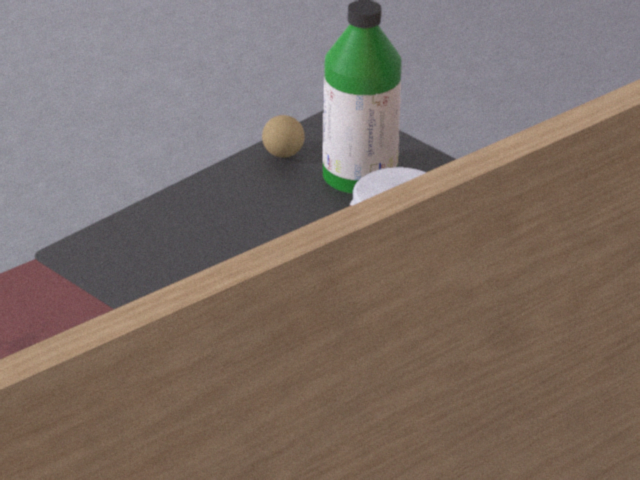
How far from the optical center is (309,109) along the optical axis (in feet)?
11.672

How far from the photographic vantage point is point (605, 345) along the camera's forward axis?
4.632 feet

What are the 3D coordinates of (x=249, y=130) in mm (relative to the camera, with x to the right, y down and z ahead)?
(-106, -165, 3503)

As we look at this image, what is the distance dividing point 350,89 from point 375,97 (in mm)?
24

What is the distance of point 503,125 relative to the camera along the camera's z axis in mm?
3526

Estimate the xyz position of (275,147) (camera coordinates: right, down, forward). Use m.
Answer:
(-0.042, -0.086, 2.166)

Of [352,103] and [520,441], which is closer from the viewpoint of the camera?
[520,441]

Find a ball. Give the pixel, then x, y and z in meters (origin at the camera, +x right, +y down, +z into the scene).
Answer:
(283, 136), at (-0.034, -0.096, 2.161)

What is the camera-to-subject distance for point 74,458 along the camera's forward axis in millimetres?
1147

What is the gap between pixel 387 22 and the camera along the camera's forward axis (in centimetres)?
379.6

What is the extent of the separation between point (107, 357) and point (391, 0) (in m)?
2.777

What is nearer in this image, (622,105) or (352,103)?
(622,105)

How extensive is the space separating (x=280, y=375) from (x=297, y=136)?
3.146 ft

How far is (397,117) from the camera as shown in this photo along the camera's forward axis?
2116 mm

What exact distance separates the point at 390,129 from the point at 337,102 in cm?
5.7

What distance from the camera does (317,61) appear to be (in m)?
3.684

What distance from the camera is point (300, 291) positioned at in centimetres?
120.3

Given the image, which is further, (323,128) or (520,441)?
(323,128)
